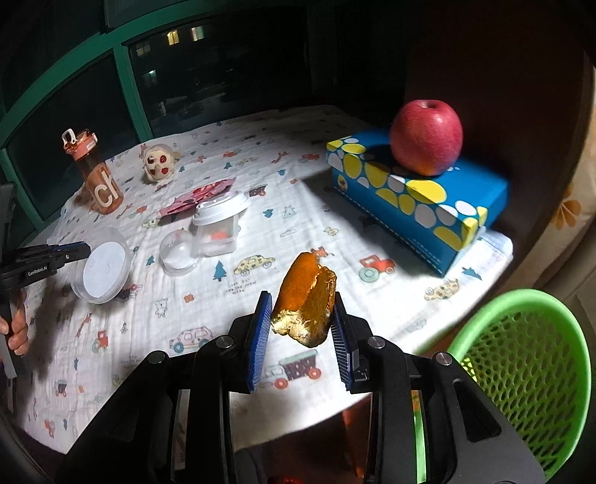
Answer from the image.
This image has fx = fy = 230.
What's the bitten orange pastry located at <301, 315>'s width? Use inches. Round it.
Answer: Approximately 1 in.
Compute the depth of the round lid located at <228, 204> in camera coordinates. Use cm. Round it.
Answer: Approximately 29 cm.
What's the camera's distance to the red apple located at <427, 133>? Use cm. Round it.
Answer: Approximately 18 cm.
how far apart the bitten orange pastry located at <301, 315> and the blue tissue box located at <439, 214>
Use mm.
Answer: Approximately 163 mm.
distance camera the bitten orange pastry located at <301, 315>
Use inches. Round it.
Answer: Approximately 4 in.
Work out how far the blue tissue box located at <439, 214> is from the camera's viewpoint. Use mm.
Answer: Approximately 184 mm.
